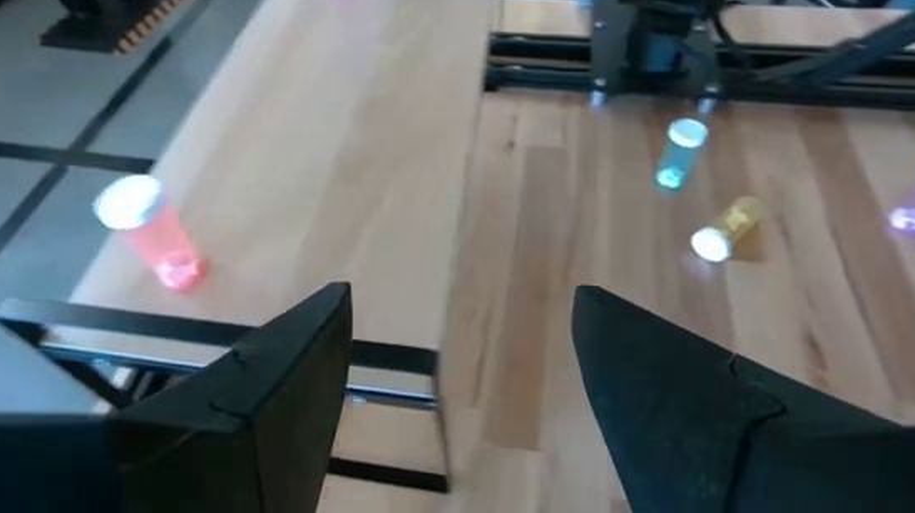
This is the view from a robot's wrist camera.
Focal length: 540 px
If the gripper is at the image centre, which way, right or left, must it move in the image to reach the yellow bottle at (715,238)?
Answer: right
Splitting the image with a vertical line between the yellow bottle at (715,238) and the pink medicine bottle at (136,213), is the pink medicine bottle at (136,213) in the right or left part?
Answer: left
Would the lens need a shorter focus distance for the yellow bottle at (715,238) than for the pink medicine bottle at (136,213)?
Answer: no
